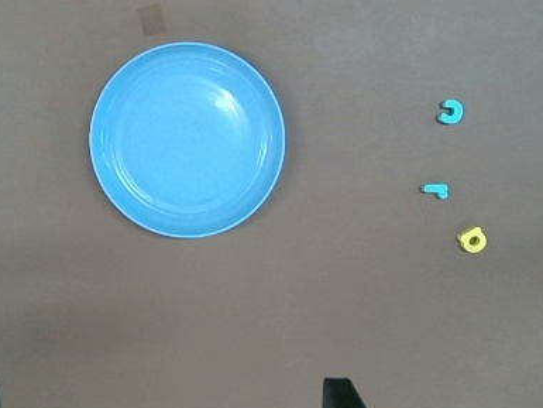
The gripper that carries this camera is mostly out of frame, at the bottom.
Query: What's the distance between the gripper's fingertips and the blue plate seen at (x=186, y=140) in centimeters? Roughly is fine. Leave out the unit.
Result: 42
